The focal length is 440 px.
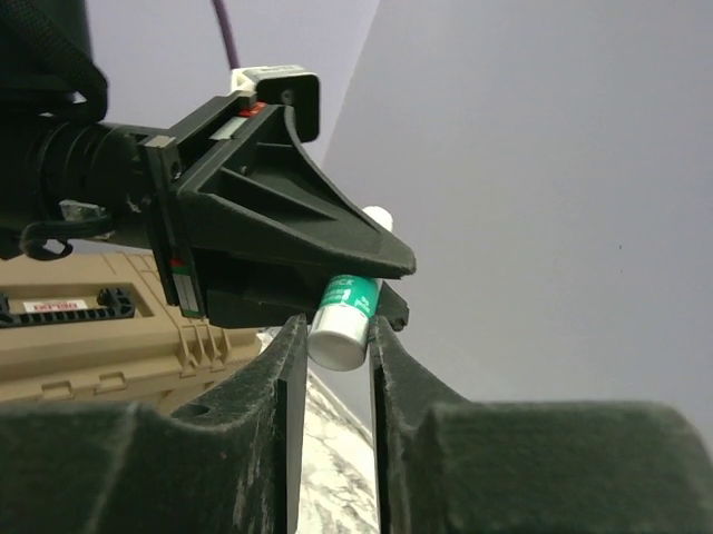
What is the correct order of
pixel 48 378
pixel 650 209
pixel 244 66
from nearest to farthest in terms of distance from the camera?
pixel 48 378 → pixel 650 209 → pixel 244 66

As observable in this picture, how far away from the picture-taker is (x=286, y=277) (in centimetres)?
17.1

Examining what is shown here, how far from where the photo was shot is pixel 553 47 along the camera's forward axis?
61.1cm

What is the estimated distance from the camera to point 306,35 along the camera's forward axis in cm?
75.3

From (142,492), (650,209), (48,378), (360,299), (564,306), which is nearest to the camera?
(142,492)

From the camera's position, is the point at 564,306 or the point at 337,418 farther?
the point at 337,418

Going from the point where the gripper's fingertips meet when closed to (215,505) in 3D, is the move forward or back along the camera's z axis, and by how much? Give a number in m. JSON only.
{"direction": "back", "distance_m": 0.090}

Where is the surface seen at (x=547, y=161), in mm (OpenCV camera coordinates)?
(266, -154, 616)

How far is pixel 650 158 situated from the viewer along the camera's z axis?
532 millimetres

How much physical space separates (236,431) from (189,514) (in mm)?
12

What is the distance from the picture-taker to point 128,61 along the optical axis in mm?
598

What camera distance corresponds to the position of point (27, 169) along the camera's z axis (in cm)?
18.4

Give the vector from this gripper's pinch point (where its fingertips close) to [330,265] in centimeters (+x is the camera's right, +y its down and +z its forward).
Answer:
(-0.5, -2.1, 0.6)

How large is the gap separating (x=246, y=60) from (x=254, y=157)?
60.6 centimetres

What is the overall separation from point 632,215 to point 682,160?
80 mm

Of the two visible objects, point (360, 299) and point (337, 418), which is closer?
point (360, 299)

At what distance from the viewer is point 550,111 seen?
0.613 m

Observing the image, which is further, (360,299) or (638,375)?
(638,375)

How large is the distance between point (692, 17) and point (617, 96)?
10.5 cm

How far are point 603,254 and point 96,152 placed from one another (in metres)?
0.577

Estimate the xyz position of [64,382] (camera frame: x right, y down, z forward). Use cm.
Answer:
(-28.5, 10.8, 41.6)

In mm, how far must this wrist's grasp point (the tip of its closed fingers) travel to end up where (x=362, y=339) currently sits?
12

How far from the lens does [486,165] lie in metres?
0.678

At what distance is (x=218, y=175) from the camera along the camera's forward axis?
6.43 inches

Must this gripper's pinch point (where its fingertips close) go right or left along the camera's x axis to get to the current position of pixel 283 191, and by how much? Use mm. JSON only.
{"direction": "left", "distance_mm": 26}

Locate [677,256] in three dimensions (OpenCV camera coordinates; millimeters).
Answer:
(378, -16, 513)
